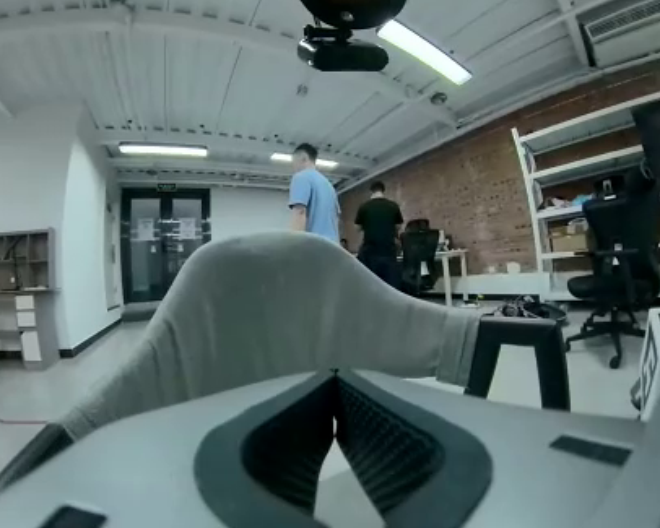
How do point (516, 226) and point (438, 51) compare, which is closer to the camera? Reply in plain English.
That would be point (438, 51).

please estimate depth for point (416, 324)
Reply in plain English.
1.2 ft from the camera.

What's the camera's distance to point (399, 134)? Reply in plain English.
12.8 ft, roughly.

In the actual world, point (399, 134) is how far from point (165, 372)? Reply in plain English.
approx 15.1 ft

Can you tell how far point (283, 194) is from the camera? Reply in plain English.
Around 16.4 ft.

